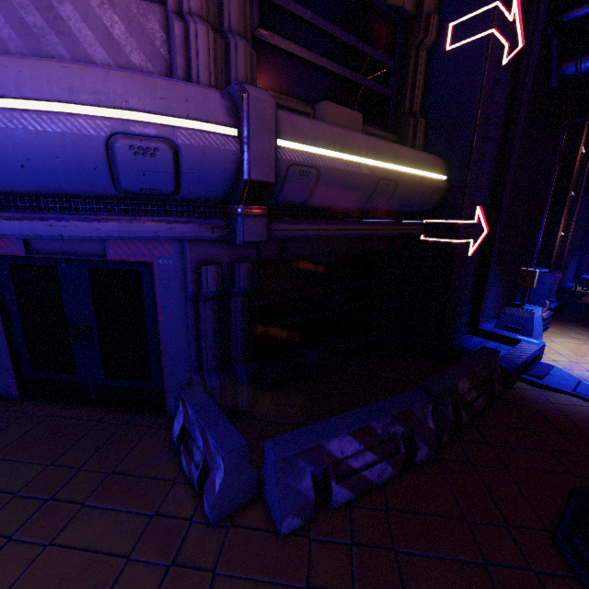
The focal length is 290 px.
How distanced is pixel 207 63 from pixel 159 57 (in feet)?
1.96

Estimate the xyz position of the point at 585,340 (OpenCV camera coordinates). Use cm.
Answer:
(864, 138, 873)

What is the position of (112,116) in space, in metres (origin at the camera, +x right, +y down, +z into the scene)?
(-1.74, -1.70, 2.81)

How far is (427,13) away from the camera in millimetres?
5918

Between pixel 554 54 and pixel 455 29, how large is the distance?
4561mm

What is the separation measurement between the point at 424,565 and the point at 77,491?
4.01 metres

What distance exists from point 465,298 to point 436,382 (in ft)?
13.7

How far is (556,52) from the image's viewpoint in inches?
314

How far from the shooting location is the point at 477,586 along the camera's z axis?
2.77 meters

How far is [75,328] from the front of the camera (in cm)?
482

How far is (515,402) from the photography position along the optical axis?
5637mm

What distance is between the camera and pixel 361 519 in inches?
132

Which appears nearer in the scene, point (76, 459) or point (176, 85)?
point (176, 85)

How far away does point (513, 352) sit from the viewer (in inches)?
266

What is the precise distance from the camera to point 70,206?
3.25 m

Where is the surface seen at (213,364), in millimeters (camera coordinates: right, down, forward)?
(-1294, 1119, 4680)

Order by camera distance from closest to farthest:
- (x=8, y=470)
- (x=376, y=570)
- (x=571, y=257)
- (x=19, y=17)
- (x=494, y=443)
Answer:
(x=376, y=570) < (x=19, y=17) < (x=8, y=470) < (x=494, y=443) < (x=571, y=257)

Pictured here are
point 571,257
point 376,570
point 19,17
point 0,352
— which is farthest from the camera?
point 571,257

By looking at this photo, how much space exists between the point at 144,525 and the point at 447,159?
7.99 meters

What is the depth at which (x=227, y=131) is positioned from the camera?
3.29 meters

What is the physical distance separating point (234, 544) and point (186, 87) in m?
4.79

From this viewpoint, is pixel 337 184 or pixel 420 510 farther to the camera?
pixel 337 184

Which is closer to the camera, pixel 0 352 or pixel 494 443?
pixel 494 443
